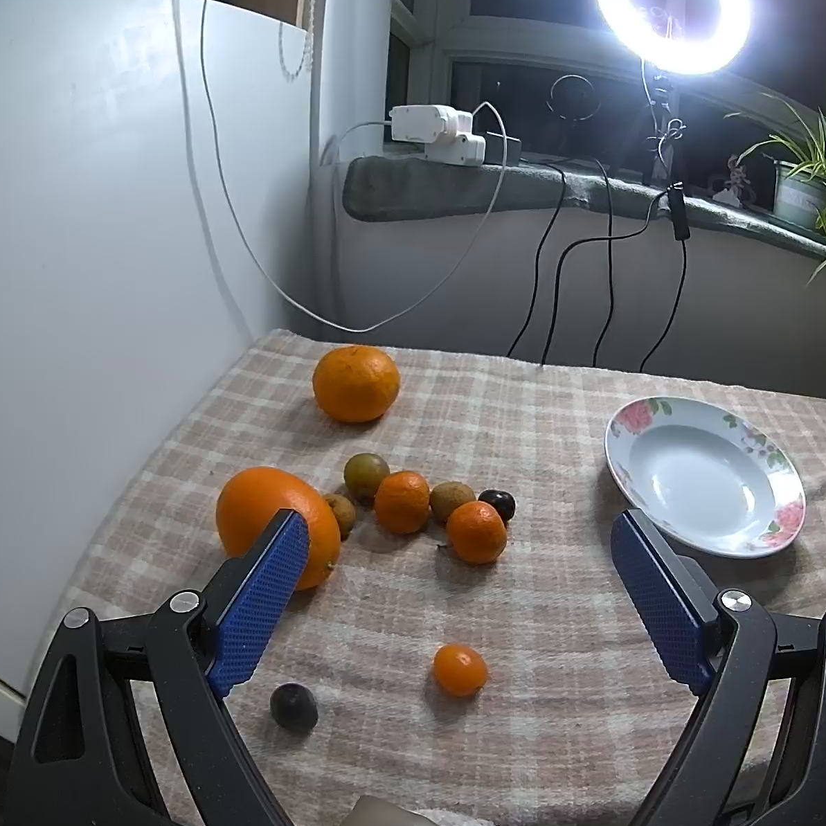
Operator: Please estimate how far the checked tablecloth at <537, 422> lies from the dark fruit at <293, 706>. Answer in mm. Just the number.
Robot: 291
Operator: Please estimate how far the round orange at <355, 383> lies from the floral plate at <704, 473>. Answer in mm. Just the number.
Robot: 294
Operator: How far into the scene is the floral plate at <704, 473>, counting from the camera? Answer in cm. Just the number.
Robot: 30.7
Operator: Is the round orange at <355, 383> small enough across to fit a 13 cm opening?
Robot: Yep
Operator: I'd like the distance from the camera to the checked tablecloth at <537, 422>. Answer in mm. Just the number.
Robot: 368
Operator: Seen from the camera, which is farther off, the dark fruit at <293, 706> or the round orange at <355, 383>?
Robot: round orange
